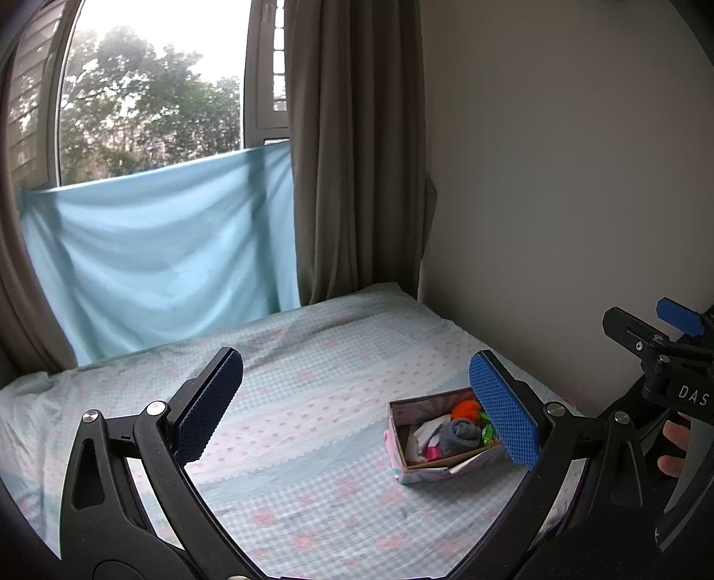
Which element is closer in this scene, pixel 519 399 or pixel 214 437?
pixel 519 399

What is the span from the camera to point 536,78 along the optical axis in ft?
1.634

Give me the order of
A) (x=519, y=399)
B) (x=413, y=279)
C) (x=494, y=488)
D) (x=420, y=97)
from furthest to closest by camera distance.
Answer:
1. (x=413, y=279)
2. (x=420, y=97)
3. (x=494, y=488)
4. (x=519, y=399)

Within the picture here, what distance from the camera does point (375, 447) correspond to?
55.4 centimetres

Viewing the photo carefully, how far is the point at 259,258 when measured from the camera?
1.077m

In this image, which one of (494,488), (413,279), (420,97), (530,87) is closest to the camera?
(494,488)

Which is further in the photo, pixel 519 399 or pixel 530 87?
pixel 530 87

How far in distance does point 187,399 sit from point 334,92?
3.037 feet

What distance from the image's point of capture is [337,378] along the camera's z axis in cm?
76.3

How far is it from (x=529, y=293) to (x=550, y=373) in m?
0.293

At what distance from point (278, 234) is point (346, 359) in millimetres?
566

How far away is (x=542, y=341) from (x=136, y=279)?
1.462m

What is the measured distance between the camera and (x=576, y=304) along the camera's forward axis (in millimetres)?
608

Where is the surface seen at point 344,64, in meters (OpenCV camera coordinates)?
(-0.039, -0.714, 0.714)

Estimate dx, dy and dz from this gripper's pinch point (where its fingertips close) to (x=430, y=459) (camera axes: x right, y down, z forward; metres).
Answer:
(0.163, 0.363, 0.357)

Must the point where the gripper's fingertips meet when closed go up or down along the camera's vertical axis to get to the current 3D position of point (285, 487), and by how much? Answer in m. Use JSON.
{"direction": "down", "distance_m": 0.420}

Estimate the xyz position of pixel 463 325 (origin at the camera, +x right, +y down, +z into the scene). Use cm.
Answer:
(45.2, 20.1, 108.0)

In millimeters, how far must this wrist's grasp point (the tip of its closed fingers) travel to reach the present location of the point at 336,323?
854

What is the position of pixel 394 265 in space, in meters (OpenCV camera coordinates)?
(0.177, -0.055, 1.243)

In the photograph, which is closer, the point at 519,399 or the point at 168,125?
the point at 519,399

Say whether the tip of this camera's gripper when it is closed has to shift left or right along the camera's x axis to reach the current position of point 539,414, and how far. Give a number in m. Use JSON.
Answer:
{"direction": "right", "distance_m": 0.060}

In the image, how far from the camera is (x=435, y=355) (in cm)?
84.4

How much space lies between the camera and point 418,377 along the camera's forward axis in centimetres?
75.8

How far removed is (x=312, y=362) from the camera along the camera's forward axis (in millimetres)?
820

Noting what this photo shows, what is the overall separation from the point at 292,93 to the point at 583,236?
3.251ft

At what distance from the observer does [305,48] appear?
2.095 feet

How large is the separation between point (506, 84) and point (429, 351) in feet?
2.982
